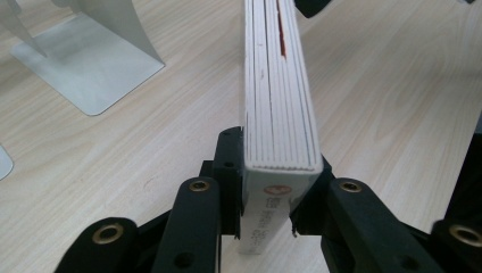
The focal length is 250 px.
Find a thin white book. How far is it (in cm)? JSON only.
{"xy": [283, 163], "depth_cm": 6.1}
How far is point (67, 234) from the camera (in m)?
0.160
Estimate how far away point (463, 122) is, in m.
0.229
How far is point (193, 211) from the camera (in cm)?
6.2
